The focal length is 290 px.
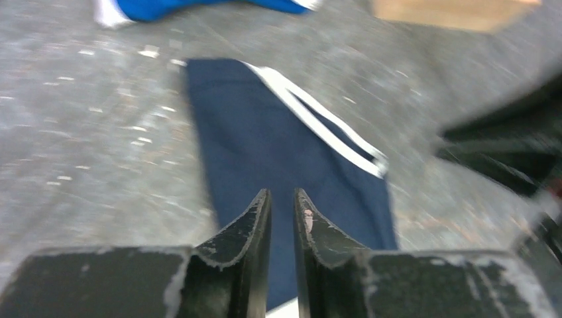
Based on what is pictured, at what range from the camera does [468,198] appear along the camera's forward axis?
0.968 feet

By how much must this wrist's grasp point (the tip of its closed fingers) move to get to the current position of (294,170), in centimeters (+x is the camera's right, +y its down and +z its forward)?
(1.0, -0.9, 9.4)

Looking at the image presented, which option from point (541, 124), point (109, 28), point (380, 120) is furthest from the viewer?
point (380, 120)

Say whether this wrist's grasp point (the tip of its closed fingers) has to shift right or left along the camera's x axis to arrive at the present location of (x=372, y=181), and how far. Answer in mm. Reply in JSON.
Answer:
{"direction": "right", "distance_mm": 76}

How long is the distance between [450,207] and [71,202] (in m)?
0.332

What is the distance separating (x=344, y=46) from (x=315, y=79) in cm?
5.2

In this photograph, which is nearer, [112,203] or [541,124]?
[541,124]

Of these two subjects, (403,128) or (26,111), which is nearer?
(26,111)

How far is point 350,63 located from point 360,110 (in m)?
0.050

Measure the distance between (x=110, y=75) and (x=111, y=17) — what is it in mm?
46

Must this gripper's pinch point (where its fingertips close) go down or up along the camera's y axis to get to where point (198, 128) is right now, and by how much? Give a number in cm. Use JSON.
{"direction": "up", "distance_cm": 4.4}

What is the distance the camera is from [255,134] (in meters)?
0.241

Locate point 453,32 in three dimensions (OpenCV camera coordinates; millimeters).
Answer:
(196, -149, 331)

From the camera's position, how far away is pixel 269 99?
0.816ft

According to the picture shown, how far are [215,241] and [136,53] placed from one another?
0.214m

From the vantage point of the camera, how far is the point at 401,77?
30.0 centimetres

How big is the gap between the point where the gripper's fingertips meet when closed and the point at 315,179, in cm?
10.1

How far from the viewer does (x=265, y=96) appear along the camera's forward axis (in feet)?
0.814

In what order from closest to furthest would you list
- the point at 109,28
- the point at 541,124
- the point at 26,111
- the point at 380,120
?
the point at 541,124 < the point at 26,111 < the point at 109,28 < the point at 380,120

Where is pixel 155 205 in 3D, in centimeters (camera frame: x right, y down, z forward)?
(-10.0, 3.5, 21.9)

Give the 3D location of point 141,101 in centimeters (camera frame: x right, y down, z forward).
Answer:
(-11.6, -4.7, 22.9)

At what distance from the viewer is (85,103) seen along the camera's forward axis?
21.9cm

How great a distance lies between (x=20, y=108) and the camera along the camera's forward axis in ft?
0.679

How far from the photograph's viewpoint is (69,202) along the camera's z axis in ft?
0.672

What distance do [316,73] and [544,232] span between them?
30.6cm

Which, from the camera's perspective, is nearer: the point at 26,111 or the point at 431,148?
the point at 26,111

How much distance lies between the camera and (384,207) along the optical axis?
9.86 inches
